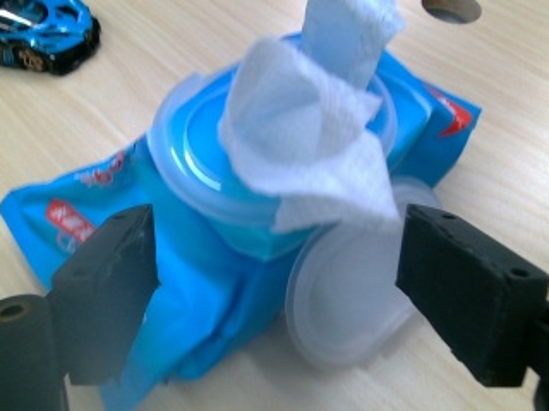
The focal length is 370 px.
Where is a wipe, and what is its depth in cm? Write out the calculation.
Location: (304, 151)
Edges: (225, 149), (364, 127)
Size in the image = √((364 − 225)² + (149 − 127)²) = 141 px
Real size ≈ 4.6 cm
Depth = focal length × real size / size in the image = 370 × 4.6 / 141 = 12.1 cm
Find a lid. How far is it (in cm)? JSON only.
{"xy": [350, 309], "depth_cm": 14.6}
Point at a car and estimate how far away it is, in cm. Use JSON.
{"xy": [31, 35], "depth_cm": 26.0}
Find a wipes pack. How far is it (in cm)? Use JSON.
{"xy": [225, 261], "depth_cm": 14.3}
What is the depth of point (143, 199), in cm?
16.0
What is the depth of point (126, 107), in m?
0.255
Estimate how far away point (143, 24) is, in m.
0.300
